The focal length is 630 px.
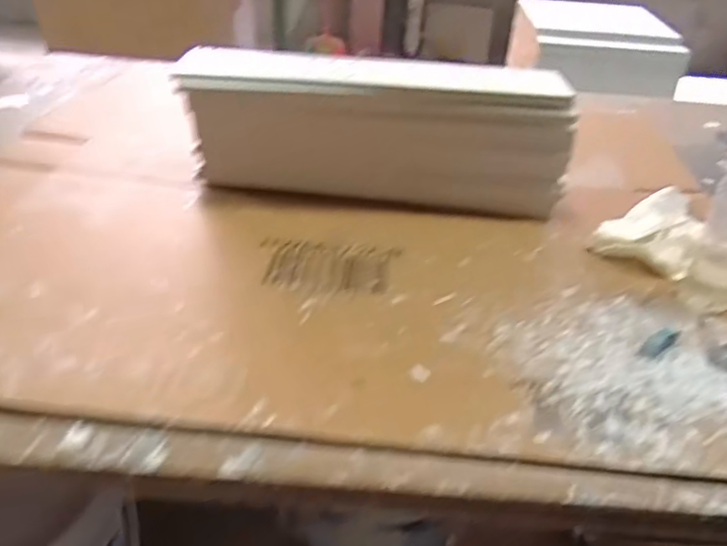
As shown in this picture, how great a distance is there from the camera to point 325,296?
77.5 centimetres

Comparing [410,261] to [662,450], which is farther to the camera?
[410,261]

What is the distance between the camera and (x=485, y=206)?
0.980 metres

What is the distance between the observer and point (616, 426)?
2.021 ft

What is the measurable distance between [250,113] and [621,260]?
1.898 feet

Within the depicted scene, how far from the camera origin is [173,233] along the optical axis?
87.1 cm

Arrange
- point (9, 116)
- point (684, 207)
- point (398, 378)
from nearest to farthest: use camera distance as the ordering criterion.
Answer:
1. point (398, 378)
2. point (684, 207)
3. point (9, 116)

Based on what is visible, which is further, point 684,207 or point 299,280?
point 684,207

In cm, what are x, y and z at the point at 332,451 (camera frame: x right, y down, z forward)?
(-2.8, 16.4, 58.1)

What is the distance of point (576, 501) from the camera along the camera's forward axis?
0.556 metres

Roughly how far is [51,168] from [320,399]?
2.174ft

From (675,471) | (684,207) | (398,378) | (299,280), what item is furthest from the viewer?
(684,207)

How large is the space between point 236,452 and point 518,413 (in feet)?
0.899

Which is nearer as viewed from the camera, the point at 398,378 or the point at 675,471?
the point at 675,471

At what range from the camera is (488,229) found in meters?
0.958

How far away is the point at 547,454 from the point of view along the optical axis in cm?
58.2

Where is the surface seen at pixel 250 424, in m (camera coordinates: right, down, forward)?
(-0.105, 0.141, 0.588)

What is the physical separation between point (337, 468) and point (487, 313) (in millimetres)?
287

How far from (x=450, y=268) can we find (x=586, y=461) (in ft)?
1.095

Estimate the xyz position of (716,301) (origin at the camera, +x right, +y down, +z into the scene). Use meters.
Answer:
(0.444, 0.035, 0.794)

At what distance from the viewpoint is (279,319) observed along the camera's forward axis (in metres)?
0.733

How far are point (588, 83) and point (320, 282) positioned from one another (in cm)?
194.2

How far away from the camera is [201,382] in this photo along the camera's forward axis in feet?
2.085
